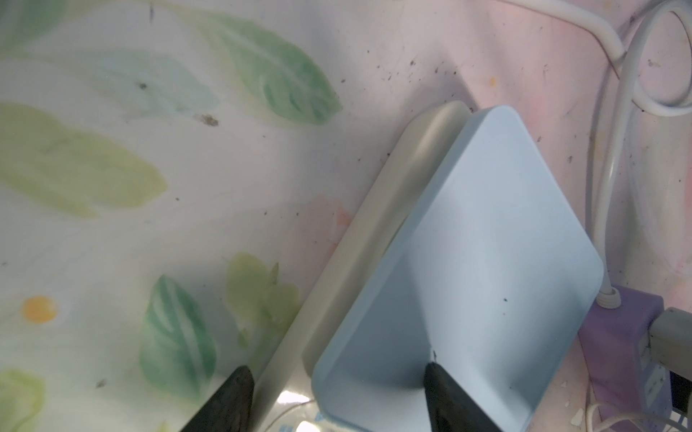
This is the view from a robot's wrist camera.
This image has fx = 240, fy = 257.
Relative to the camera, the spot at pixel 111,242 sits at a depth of 7.9 centimetres.
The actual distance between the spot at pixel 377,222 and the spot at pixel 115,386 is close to 10.9 centimetres.
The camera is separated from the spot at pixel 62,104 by 7.1 centimetres.
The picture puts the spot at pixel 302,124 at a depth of 9.6 centimetres.
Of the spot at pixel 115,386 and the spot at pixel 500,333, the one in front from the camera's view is the spot at pixel 115,386.
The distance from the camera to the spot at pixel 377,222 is 9.6 centimetres.
